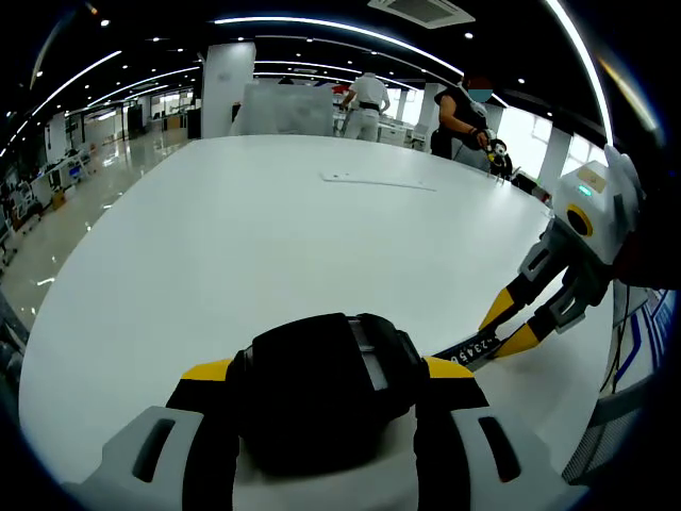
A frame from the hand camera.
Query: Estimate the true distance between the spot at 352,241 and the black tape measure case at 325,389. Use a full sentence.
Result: Measured point to point, the spot at 352,241 and the black tape measure case at 325,389 are 228 mm apart.
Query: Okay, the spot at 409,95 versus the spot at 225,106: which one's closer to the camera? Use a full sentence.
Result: Of the spot at 409,95 and the spot at 225,106, nearest the camera position is the spot at 225,106.
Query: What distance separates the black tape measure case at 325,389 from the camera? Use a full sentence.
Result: In camera coordinates, the black tape measure case at 325,389 has a depth of 65 mm.
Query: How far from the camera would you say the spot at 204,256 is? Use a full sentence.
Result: The range from the camera to the spot at 204,256 is 218 mm.
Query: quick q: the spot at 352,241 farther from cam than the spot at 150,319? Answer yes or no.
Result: Yes
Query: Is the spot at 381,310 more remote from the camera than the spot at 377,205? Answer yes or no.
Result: No
